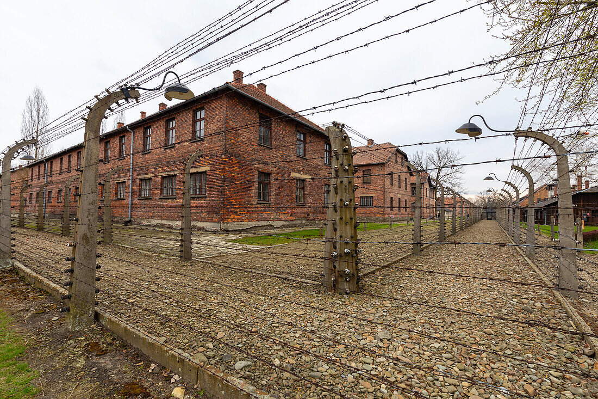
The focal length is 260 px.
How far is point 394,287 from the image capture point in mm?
5238

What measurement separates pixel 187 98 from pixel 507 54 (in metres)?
5.01

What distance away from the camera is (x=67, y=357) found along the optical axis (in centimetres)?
297

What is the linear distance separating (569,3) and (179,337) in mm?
6377

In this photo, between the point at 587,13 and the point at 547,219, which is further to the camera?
the point at 547,219

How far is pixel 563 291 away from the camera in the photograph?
4.97 metres

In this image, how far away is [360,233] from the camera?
653 inches

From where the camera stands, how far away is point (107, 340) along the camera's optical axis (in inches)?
131

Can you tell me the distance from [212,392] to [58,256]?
869cm

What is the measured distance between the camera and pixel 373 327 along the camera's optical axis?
3482 millimetres

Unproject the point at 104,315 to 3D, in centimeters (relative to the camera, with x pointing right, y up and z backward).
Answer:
(-270, -162, -368)

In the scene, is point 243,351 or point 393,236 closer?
point 243,351

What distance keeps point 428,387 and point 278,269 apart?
457cm

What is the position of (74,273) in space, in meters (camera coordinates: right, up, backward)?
(-3.17, -1.04, -3.74)

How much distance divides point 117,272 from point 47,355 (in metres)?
3.50

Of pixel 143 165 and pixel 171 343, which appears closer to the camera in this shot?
pixel 171 343

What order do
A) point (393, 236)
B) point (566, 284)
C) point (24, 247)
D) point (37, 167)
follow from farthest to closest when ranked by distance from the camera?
point (37, 167) → point (393, 236) → point (24, 247) → point (566, 284)

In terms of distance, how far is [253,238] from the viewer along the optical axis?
12.1m

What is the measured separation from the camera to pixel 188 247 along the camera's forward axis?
24.0ft

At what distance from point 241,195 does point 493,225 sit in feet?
109

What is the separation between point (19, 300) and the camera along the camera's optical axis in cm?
469

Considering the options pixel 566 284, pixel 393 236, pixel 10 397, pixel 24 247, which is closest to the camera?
pixel 10 397

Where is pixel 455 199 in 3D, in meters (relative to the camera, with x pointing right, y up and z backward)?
(9.45, 0.00, -15.94)
